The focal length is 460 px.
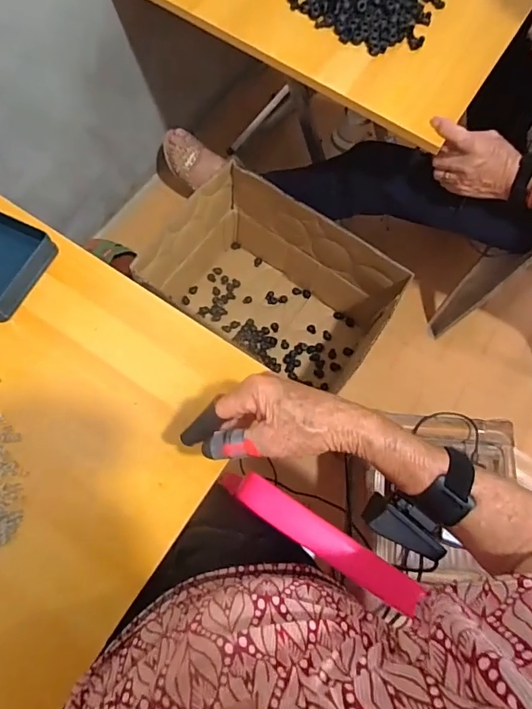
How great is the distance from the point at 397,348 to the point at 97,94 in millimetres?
804

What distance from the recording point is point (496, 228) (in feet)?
2.532

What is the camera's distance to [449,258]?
1.104 meters

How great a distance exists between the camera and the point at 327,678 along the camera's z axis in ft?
0.839

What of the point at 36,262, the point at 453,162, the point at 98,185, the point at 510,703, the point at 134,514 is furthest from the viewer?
the point at 98,185

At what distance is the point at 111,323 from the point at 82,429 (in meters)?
0.120

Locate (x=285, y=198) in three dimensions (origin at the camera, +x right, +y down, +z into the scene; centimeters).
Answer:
(3.7, -29.0, 86.3)

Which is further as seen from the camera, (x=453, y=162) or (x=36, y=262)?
(x=453, y=162)

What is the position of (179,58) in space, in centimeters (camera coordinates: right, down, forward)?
(-19.3, -66.3, 103.6)

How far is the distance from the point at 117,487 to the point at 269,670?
23.1 cm

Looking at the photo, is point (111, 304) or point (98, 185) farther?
point (98, 185)

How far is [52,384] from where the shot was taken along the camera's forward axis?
0.480 metres

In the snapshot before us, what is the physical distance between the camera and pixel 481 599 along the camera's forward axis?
30.1 centimetres

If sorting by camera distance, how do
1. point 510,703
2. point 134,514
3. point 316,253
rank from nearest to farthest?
point 510,703, point 134,514, point 316,253

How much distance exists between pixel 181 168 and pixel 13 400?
77.0cm

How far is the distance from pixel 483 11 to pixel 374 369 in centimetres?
67.7

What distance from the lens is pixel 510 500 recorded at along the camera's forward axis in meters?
0.356

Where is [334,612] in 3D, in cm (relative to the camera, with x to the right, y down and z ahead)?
(4.7, 17.8, 31.9)

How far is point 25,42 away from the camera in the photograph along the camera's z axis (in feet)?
2.262

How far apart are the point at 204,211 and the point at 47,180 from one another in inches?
11.79

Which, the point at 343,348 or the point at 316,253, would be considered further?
the point at 343,348

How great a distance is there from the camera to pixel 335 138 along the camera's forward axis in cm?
98.2

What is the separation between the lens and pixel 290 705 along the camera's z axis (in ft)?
0.796
